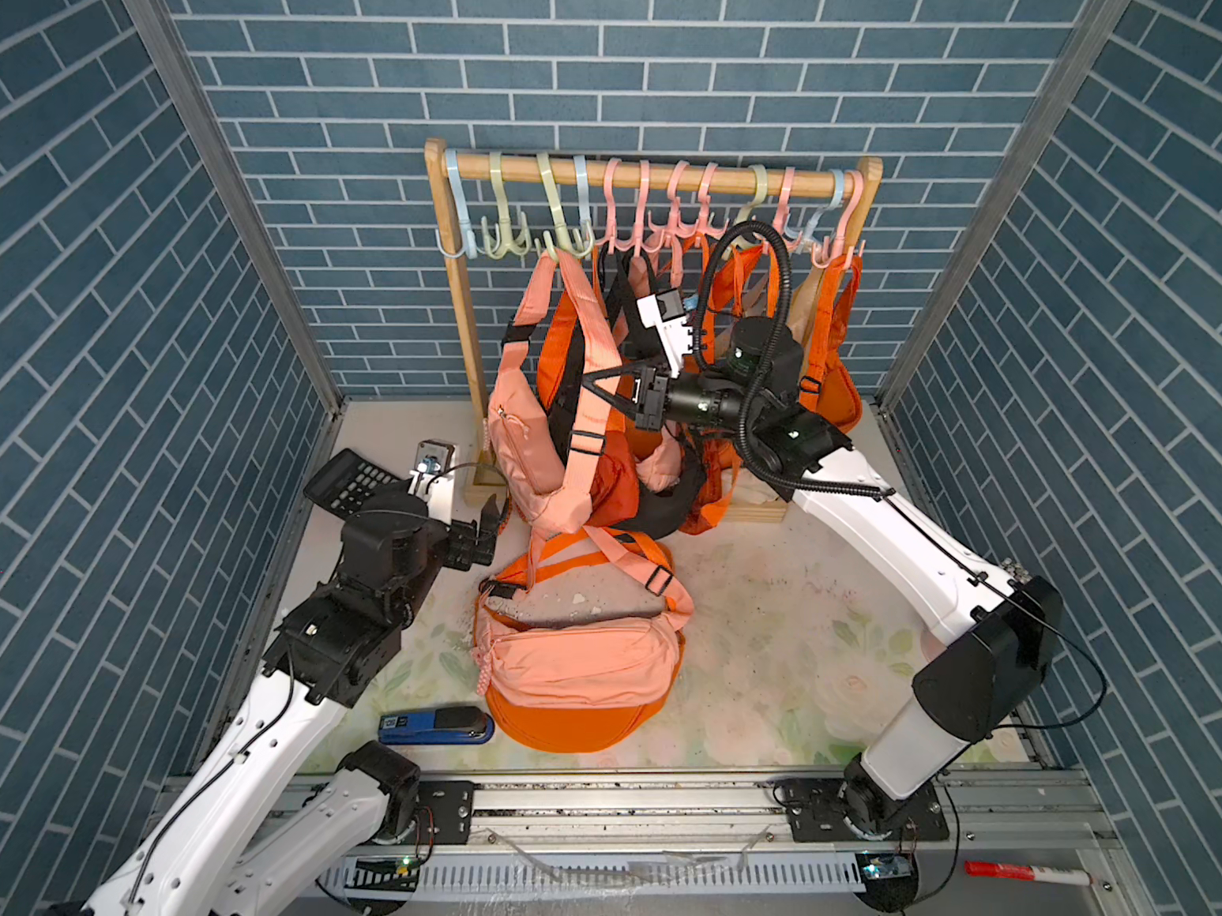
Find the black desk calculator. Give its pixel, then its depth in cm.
(351, 484), 106.2 cm
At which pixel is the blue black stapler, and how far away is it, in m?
(394, 725), 0.788 m
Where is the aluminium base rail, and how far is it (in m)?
(900, 841), 0.730 m
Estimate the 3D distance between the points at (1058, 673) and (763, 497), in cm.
47.2
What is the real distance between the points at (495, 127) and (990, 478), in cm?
96.2
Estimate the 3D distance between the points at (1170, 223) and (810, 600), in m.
0.657
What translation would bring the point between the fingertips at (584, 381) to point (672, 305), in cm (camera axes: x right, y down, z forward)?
9.2, -7.1, -6.4
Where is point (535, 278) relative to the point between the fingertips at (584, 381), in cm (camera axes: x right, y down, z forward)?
-6.1, -13.7, 6.5
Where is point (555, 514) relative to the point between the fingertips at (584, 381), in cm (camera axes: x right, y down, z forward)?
-3.7, 16.2, 8.3
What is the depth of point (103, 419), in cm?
68.0
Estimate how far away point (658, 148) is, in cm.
87.4
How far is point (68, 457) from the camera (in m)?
0.630
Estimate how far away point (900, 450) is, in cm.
122.3
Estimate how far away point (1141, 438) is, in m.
0.699
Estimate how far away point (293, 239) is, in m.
0.986
